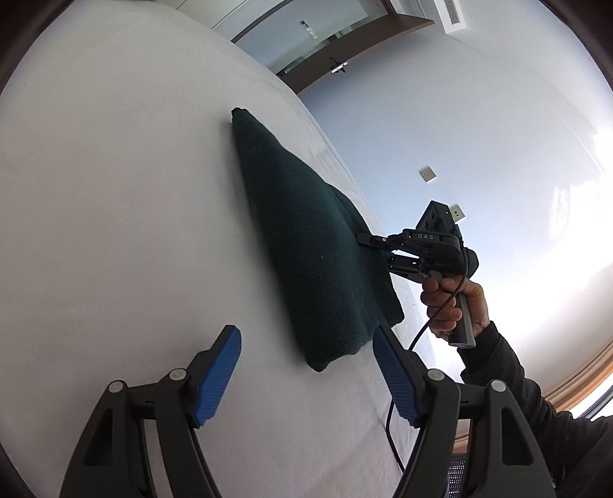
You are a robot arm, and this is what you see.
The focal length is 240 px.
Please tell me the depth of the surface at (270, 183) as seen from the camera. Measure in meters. 0.206
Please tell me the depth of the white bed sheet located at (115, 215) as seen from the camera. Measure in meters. 0.100
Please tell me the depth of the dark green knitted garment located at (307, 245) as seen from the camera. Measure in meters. 0.190
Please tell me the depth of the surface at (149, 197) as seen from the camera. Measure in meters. 0.127
